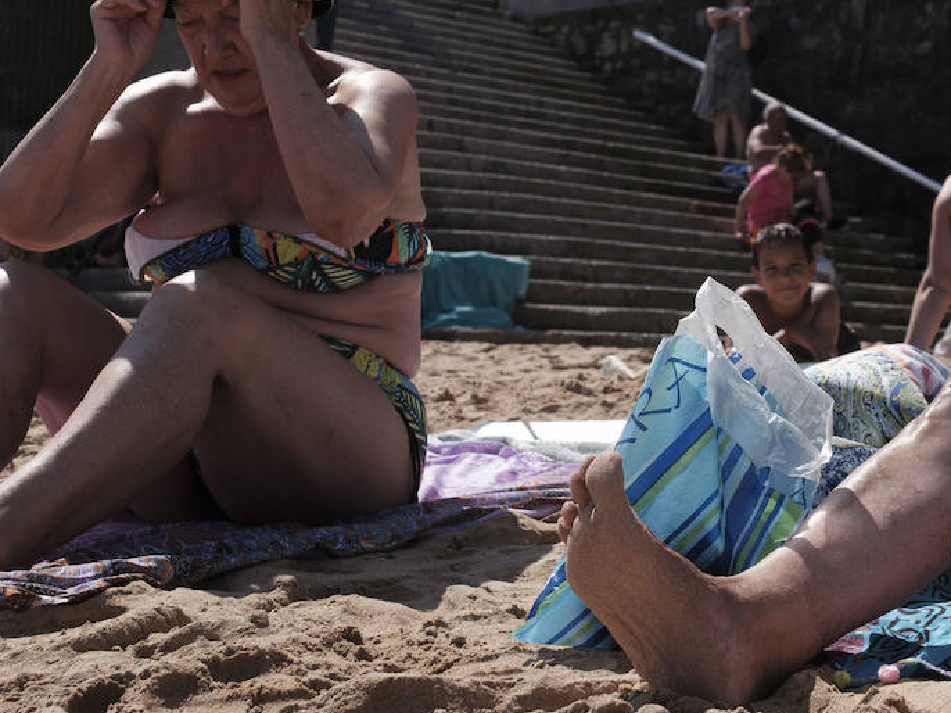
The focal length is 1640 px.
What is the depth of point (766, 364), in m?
2.852
